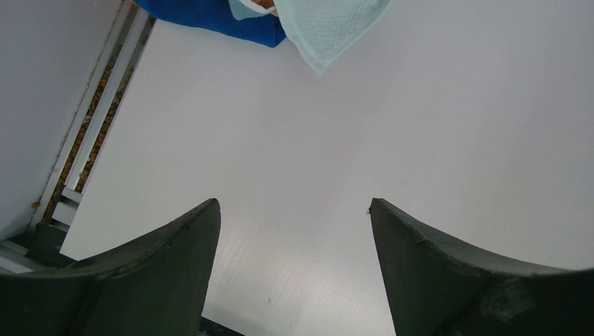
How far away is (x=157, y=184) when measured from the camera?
319mm

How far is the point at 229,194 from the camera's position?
1.054 ft

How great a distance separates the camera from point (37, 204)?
1.155 feet

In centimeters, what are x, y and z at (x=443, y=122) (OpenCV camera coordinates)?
(15.4, -4.9, 31.8)

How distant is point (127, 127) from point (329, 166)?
21.6cm

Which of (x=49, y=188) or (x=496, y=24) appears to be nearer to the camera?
(x=496, y=24)

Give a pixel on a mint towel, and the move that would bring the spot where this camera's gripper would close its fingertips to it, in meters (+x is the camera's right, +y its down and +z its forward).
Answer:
(330, 28), offset (0.033, -0.159, 0.150)

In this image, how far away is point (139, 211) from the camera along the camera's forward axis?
321 millimetres

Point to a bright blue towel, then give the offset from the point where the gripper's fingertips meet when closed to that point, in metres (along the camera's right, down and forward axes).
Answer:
(211, 14), offset (-0.081, -0.164, 0.133)

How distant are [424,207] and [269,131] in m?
0.187

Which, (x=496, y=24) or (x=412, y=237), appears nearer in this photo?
(x=412, y=237)

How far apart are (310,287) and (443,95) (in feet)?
0.825

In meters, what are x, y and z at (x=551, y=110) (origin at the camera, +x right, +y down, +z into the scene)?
(0.271, -0.063, 0.319)

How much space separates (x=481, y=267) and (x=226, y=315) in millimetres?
327

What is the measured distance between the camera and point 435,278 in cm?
8.0

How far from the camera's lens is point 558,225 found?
33.2 cm

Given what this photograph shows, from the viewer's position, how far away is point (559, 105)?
1.044 ft

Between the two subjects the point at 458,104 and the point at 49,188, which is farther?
the point at 49,188

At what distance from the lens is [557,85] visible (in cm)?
31.6
